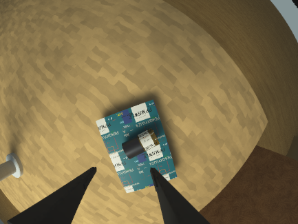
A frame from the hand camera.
To grab the book, do I steer left or right? Answer: right
